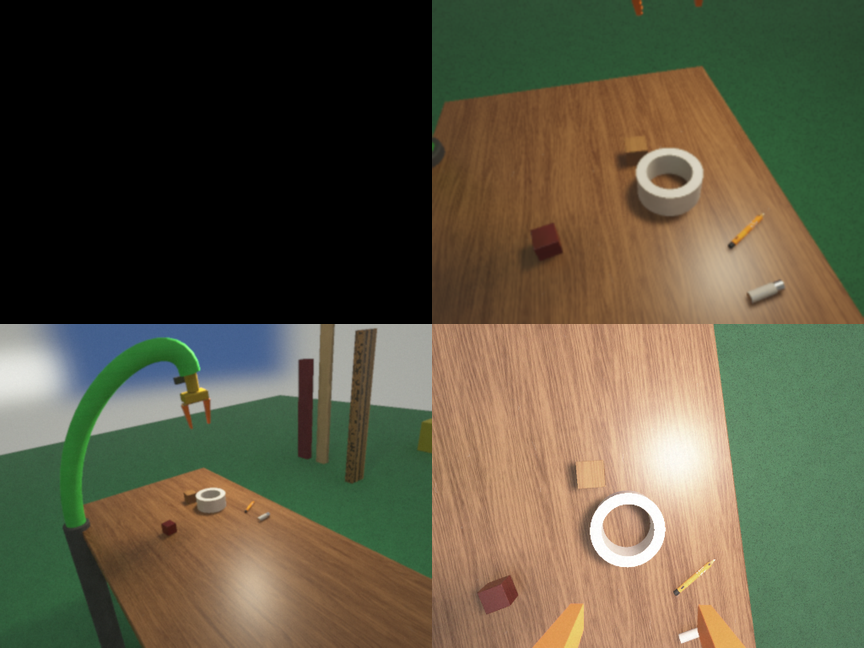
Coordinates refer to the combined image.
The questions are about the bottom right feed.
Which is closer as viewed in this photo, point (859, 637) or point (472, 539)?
point (472, 539)

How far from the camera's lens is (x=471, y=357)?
397mm

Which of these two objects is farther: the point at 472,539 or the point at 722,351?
the point at 722,351

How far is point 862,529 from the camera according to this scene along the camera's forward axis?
1.194 metres

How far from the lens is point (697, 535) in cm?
45.4

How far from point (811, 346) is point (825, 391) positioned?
0.193 metres

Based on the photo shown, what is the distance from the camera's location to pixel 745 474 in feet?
3.658

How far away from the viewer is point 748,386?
1094mm

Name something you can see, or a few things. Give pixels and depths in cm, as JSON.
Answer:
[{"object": "block", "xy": [590, 474], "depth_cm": 38.9}, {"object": "pen", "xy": [693, 577], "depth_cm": 44.9}, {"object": "battery", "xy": [689, 635], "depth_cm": 44.9}, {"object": "cube", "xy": [498, 594], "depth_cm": 38.9}]

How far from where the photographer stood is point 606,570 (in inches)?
17.32

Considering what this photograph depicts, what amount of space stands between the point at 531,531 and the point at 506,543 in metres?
0.040

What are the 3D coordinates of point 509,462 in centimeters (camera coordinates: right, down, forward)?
(-20.9, -3.6, 41.2)

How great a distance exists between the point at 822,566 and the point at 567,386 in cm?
126.4

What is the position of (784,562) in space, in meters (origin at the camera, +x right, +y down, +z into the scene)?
(0.577, 0.327, 1.160)

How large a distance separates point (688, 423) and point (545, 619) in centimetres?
38.5

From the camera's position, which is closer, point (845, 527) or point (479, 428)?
point (479, 428)

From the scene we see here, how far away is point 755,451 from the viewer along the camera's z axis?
1114 millimetres

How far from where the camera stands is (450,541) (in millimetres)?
409
